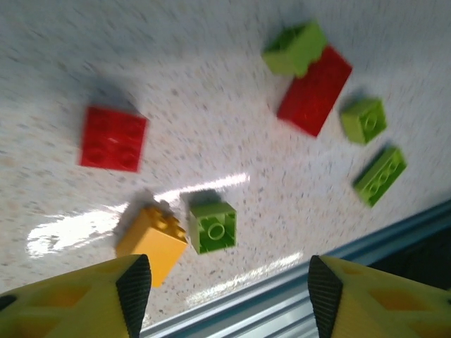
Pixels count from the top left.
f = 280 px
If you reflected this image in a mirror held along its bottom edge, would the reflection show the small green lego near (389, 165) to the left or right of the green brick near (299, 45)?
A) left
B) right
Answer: B)
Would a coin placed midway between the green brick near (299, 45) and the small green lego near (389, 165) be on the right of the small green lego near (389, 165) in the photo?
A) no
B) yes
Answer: A)
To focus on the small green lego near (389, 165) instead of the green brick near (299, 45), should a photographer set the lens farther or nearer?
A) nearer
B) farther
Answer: B)
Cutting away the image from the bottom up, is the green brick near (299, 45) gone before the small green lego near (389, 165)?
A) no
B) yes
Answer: A)
